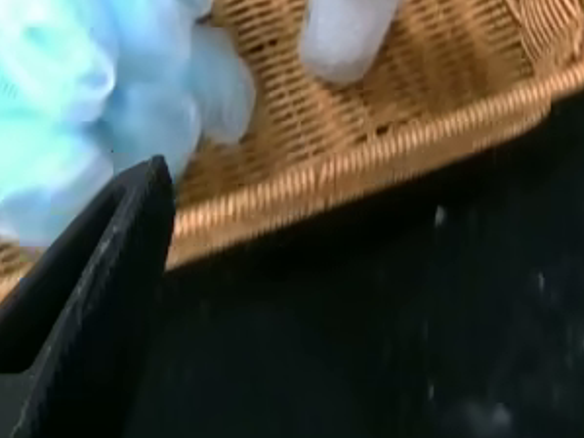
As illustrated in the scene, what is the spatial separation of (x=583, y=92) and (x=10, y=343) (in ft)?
0.978

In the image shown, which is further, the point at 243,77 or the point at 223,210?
the point at 243,77

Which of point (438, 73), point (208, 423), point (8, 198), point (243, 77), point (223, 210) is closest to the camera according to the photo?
point (8, 198)

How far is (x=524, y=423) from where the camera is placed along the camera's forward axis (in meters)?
0.278

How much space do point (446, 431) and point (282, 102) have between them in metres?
0.167

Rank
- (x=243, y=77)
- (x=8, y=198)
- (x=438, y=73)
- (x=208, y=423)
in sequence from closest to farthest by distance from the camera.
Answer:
(x=8, y=198) < (x=243, y=77) < (x=208, y=423) < (x=438, y=73)

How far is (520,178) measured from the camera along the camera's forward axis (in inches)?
11.70

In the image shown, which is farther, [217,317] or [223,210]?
[217,317]

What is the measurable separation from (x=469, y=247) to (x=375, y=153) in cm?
8.6

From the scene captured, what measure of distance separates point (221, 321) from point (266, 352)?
24 millimetres

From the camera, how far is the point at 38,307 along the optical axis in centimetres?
8.8

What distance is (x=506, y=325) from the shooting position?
0.937ft

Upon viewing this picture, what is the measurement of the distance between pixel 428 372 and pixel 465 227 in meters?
0.069

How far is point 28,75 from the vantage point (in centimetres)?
18.6

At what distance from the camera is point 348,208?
0.969ft

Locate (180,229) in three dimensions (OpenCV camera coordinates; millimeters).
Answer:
(-39, 4, 228)

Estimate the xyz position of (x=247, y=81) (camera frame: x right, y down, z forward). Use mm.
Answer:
(-18, -58, 263)

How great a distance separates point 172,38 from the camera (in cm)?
21.2

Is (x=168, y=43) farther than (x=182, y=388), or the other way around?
(x=182, y=388)

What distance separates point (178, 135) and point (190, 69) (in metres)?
0.024

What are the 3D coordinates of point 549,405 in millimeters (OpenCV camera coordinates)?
(117, 84, 279)

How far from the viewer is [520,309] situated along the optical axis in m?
0.287

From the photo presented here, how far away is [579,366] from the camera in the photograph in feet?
0.925
